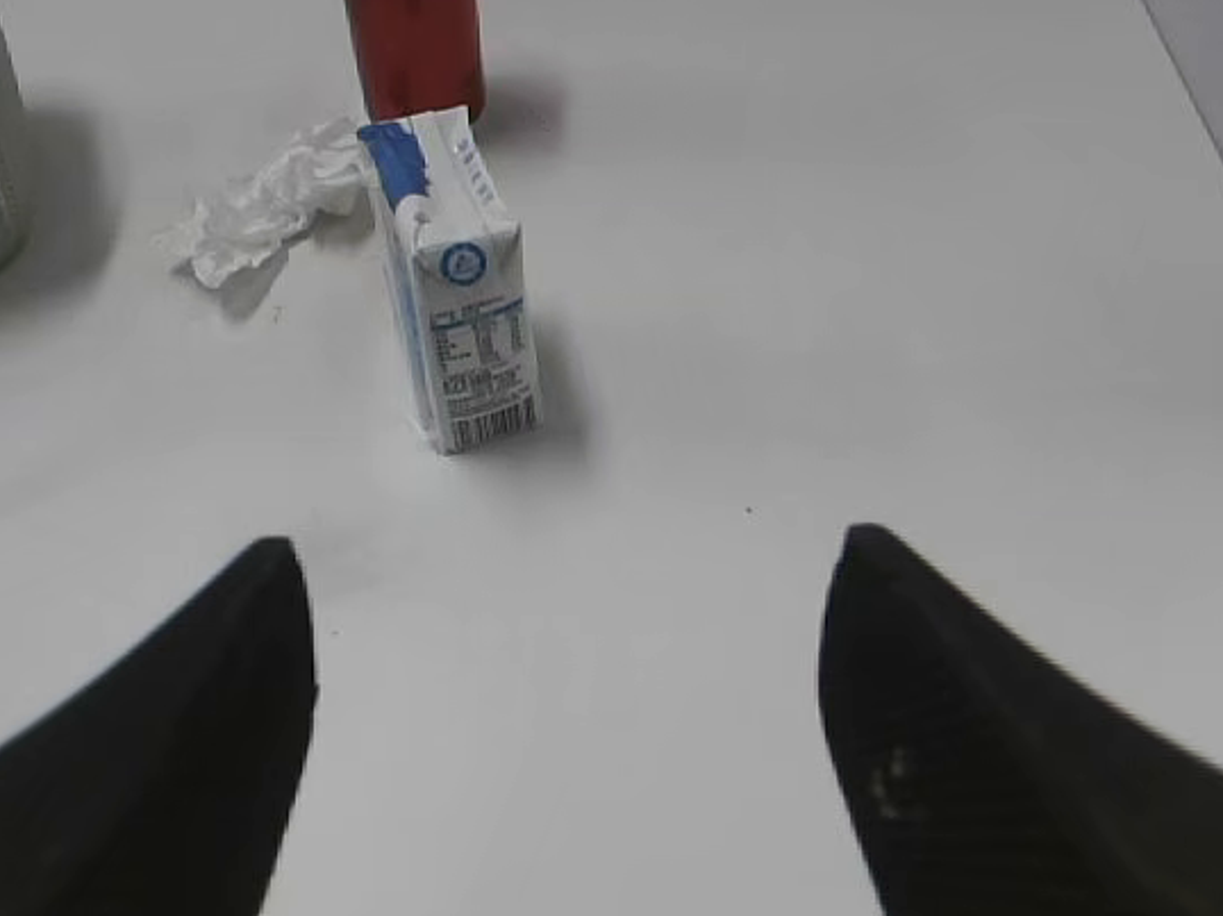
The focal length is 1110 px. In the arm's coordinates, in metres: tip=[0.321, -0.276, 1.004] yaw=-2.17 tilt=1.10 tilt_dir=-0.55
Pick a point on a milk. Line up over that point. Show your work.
Milk: at (455, 289)
Spot straight below the gripper: below the picture
Error right in the picture ≈ -0.045 m
Error up in the picture ≈ 0.178 m
Picture right, in the arm's axes = (cos(yaw), sin(yaw)) = (cos(-2.17), sin(-2.17)) = (-0.564, -0.826)
Picture up, in the arm's axes = (-sin(yaw), cos(yaw)) = (0.826, -0.564)
Move = error right × picture right + error up × picture up = -0.045 × (-0.564, -0.826) + 0.178 × (0.826, -0.564) = (0.172, -0.063) m
Target = tip + move = (0.321, -0.276) + (0.172, -0.063) = (0.493, -0.339) m
Length of the move = √(0.172² + (-0.063)²) = 0.183 m
Lined up before the move (within 0.02 m)? 0.183 ≥ 0.02, so no
